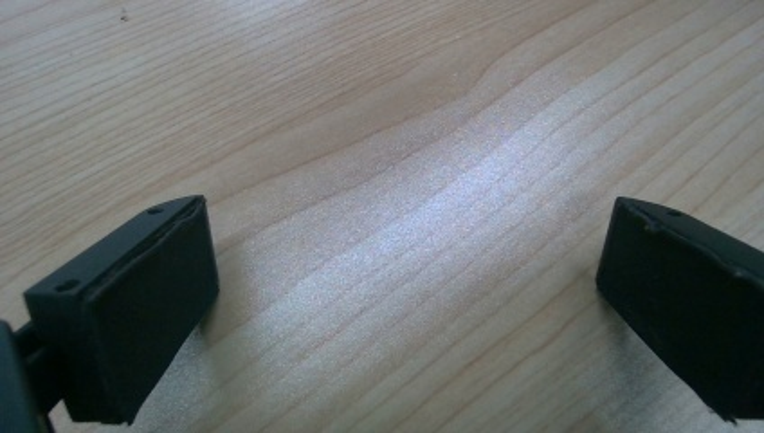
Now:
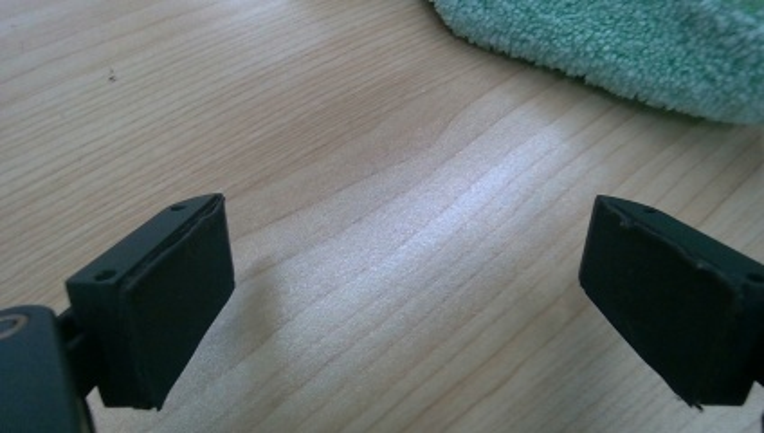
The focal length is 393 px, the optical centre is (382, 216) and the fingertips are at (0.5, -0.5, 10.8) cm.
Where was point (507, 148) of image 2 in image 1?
[549, 97]
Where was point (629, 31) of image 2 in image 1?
out of view
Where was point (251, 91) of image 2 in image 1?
[273, 33]
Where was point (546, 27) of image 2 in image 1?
out of view
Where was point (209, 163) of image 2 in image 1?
[229, 105]
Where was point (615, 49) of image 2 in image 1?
out of view
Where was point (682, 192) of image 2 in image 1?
[743, 144]
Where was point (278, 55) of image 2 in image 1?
out of view
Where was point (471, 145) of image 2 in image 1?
[511, 91]
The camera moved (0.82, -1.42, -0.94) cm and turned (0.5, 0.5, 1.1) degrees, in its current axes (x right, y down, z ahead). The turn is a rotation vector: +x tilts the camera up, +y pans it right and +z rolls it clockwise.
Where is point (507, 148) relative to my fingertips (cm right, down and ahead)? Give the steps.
In image 1: (549, 97)
Lens distortion: small
Corrected for the turn = (549, 97) rotated by (-0.5, -0.5, -1.1) degrees = (542, 98)
Parallax in y = 98 - 148 = -50 px
Pixels from centre = 98 - 216 = -118 px
Depth = (focal length * move down - pixels from centre * move ahead) / parallax = (393 * (-1.42) - (-118) * (-0.94)) / (-50) = (-558.06 - 110.92) / (-50) = -668.98 / (-50) = 13.4 cm
Right of the camera = (x - centre x) * depth / focal length = (507 - 382) * 13.4 / 393 = 4.3 cm
Down from the camera = (y - centre y) * depth / focal length = (148 - 216) * 13.4 / 393 = -2.3 cm
Offset = (right, down, depth) - fingertips = (4.3, -2.3, 13.4) - (0.5, -0.5, 10.8) = (3.8, -1.8, 2.6) cm
Would closing now pinch that exact spot? no
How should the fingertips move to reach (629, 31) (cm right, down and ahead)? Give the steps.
In image 1: out of view, so can't triangulate
Depth by eye: about 13.3 cm
Right of the camera: about 8.5 cm
Down from the camera: about -6.4 cm
Offset = (right, down, depth) - fingertips = (8.5, -6.4, 13.3) - (0.5, -0.5, 10.8) = (8.0, -5.9, 2.5) cm
Would closing now pinch that exact spot? no
